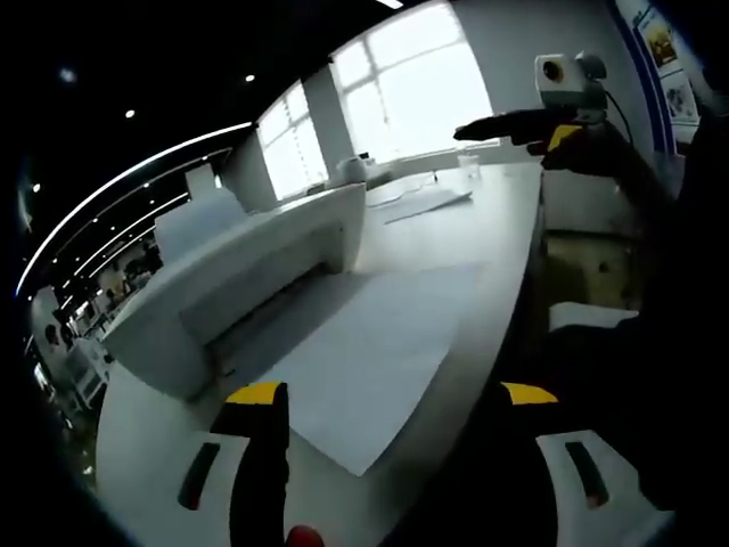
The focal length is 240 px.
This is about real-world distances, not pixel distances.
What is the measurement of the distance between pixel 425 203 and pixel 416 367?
0.695 metres

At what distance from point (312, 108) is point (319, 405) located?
12.224 feet

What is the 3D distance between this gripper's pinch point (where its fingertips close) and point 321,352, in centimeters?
9.6

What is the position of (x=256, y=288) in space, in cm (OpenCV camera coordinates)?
(-17.9, 2.1, 30.0)

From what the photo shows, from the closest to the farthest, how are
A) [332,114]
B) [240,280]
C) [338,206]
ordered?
1. [240,280]
2. [338,206]
3. [332,114]

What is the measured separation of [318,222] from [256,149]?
17.193ft

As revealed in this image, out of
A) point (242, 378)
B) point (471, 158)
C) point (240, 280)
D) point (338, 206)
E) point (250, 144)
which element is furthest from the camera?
point (250, 144)

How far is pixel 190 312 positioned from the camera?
0.198 meters

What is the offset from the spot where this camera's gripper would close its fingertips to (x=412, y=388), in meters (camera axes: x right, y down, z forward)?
(0.018, 0.016, 0.005)

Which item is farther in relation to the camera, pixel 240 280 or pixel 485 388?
pixel 240 280

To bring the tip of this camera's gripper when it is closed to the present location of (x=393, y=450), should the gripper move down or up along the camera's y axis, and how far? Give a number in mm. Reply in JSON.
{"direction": "down", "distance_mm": 73}

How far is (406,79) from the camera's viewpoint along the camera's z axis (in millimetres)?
1938

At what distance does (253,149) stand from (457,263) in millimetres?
5469

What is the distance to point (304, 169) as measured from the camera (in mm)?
3552

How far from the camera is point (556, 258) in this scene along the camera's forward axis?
163.8cm

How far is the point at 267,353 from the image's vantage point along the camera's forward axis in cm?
24.0

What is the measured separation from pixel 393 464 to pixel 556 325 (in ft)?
0.973

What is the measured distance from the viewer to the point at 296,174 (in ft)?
12.273

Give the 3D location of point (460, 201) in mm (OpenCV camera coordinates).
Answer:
(229, -222, 687)

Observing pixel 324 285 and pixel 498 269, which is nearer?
pixel 498 269

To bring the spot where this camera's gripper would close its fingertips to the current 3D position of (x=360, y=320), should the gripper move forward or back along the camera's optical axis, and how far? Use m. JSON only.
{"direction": "forward", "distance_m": 0.107}

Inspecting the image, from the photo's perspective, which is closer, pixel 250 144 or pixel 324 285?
pixel 324 285

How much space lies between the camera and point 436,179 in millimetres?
1245

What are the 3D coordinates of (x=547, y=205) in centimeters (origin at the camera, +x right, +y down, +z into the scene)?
(154.8, -65.3, 185.8)

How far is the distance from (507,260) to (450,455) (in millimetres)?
274

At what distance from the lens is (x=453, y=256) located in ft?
1.227

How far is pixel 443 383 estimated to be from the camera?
0.178 metres
